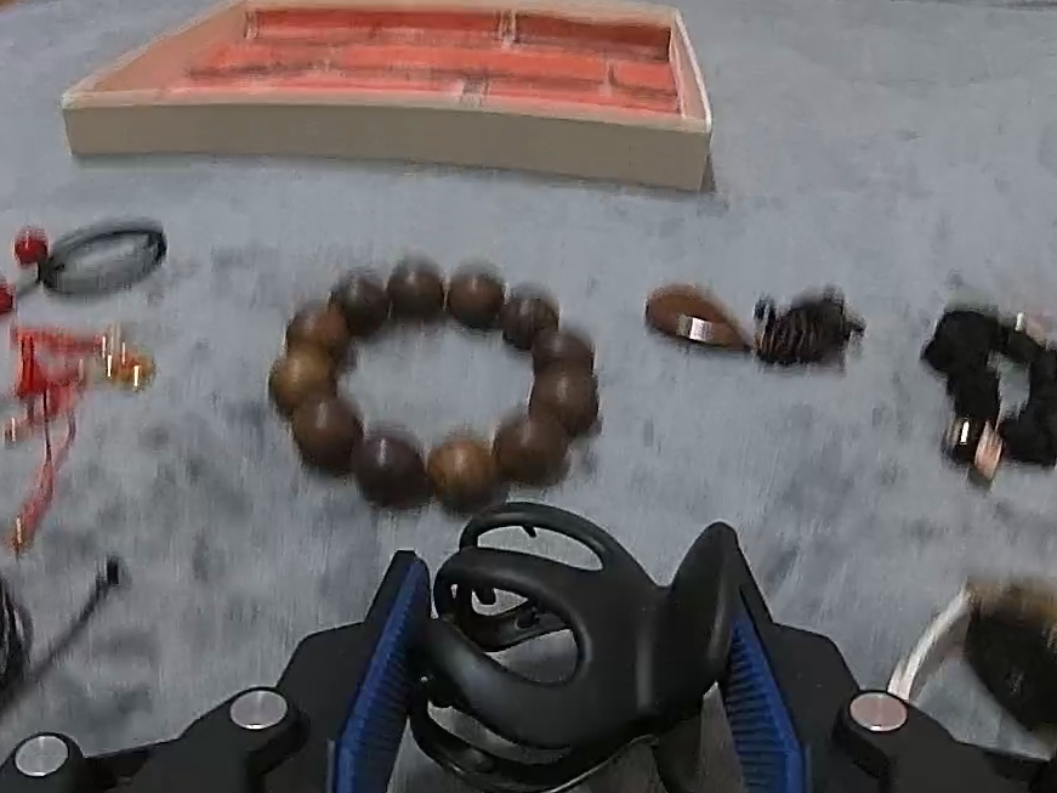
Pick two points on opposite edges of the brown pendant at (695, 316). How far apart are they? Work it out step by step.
Physical span: about 3.4 cm
Endpoints: (647, 304), (743, 328)
Span in the image = sqrt((743 - 647)^2 + (328 - 304)^2) = 99 px
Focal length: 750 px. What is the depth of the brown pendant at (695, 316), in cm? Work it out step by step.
Depth = focal length * physical span / span in the image = 750 * 3.4 / 99 = 25.8 cm
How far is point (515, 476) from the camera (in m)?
0.194
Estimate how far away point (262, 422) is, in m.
0.201
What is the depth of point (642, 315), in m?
0.258
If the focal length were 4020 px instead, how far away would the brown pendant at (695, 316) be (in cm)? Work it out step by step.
Depth = focal length * physical span / span in the image = 4020 * 3.4 / 99 = 138.1 cm
